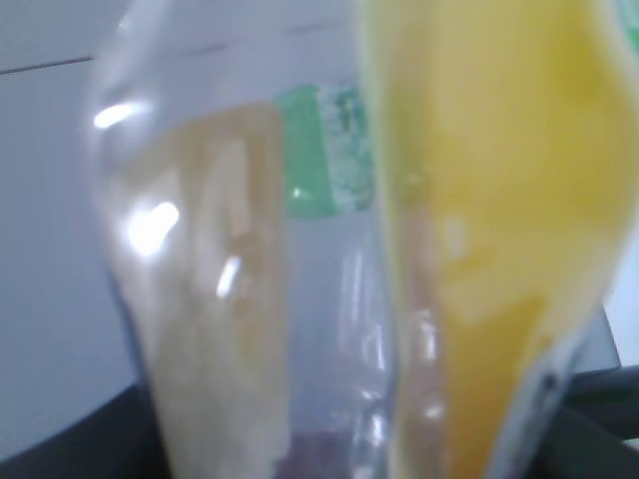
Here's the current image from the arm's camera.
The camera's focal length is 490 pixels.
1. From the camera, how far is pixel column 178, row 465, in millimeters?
Approximately 81 millimeters.
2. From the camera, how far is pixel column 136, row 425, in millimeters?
Approximately 74 millimeters.
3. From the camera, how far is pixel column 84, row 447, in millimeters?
Approximately 67 millimeters.
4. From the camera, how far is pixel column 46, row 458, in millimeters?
Approximately 64 millimeters.
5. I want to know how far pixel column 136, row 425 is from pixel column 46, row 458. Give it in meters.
Just about 0.012 meters.
